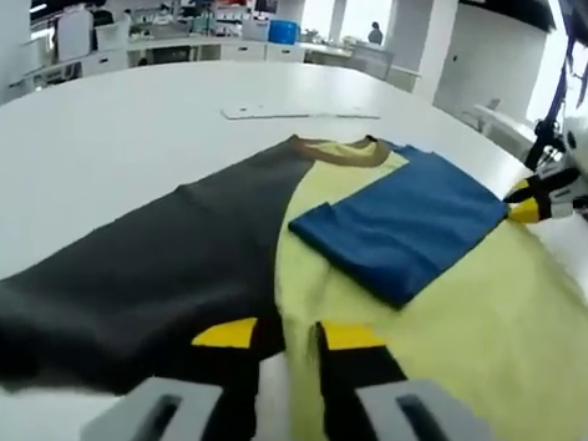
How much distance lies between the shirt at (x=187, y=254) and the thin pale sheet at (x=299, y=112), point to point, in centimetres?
31.5 cm

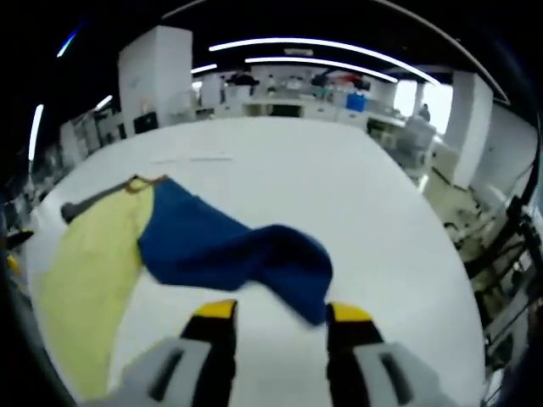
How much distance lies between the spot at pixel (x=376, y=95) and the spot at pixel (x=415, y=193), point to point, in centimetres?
571.5 cm

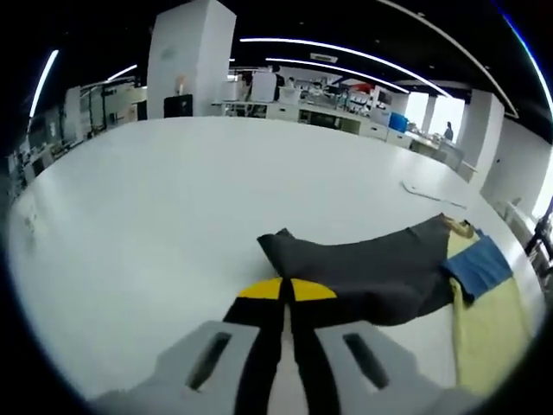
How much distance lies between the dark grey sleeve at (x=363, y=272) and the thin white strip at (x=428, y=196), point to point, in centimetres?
36.4 cm

